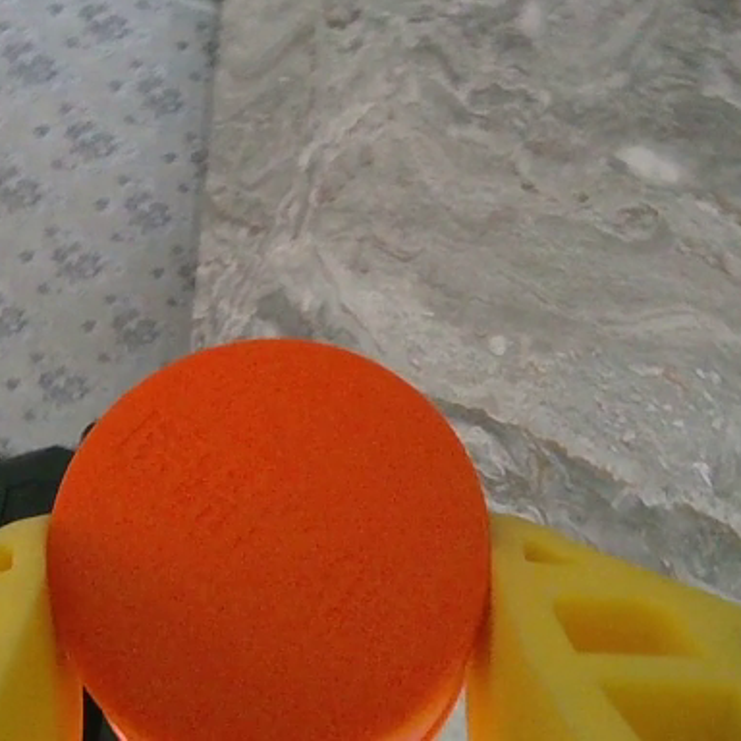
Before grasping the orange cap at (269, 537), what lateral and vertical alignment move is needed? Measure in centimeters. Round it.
right by 0 cm, up by 1 cm
